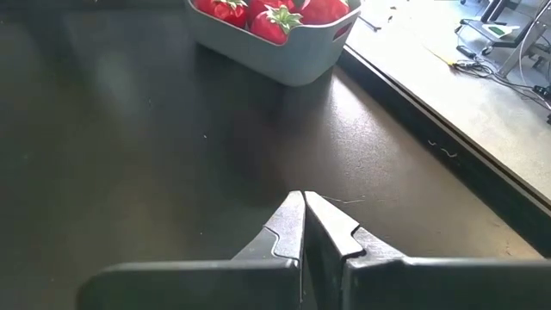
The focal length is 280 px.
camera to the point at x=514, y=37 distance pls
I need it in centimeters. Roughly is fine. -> about 276 centimeters
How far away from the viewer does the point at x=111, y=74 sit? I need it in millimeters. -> about 306 millimeters
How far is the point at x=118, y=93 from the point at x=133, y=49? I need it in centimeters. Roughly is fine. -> about 10 centimeters
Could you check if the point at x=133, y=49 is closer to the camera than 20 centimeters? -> no
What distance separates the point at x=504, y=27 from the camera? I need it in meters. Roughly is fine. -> about 2.92 meters
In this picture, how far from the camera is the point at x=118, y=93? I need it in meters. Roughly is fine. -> about 0.29 meters
